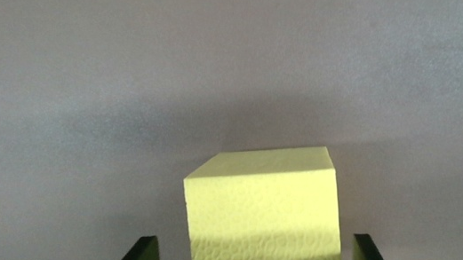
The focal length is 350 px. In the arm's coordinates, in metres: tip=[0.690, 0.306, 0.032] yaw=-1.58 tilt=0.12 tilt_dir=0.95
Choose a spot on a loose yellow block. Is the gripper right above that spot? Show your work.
Loose yellow block: pixel (264, 255)
Spot straight below the gripper: (255, 242)
Gap right in the image ≈ 0.008 m
Gap up in the image ≈ 0.008 m, ignoring height (the point only appears below the landing spot because of the viewpoint)
Image right, in the arm's axes = (cos(yaw), sin(yaw)) = (cos(-1.58), sin(-1.58)) = (-0.009, -1.000)
Image up, in the arm's axes = (-sin(yaw), cos(yaw)) = (1.000, -0.009)
Move = gap right × image right + gap up × image up = 0.008 × (-0.009, -1.000) + 0.008 × (1.000, -0.009) = (0.008, -0.008) m
New position = tip + move = (0.690, 0.306) + (0.008, -0.008) = (0.698, 0.298) m
Length of the move = √(0.008² + (-0.008)²) = 0.011 m
Lined up (within 0.02 m)? 0.011 < 0.02, so yes
